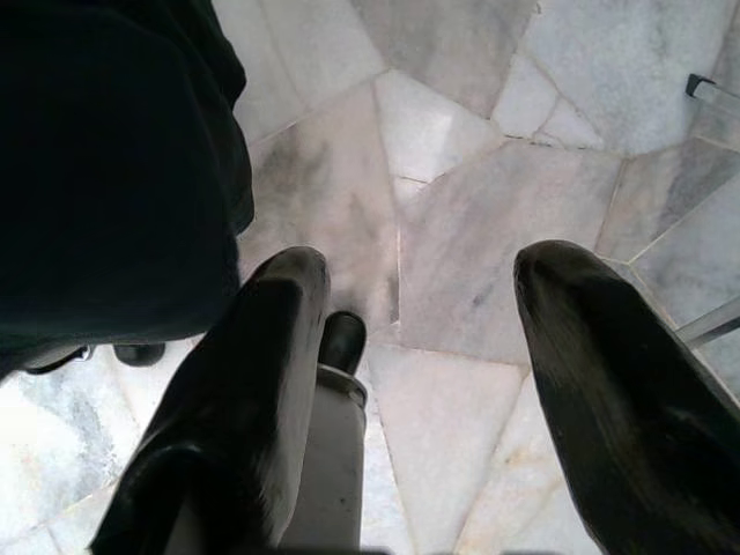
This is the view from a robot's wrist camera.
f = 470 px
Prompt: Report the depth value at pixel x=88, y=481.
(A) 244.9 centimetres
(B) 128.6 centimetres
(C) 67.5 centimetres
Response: C

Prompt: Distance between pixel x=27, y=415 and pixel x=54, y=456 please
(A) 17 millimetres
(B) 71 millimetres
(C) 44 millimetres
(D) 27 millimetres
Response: B

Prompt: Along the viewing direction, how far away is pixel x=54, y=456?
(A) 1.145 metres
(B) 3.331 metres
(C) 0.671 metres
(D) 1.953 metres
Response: C

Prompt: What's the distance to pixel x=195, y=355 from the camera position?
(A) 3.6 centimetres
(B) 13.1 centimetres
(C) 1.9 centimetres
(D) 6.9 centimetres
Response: D

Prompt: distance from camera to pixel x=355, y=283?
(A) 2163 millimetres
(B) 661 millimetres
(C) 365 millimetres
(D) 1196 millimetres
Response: B

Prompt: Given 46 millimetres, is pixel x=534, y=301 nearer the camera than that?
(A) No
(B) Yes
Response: A

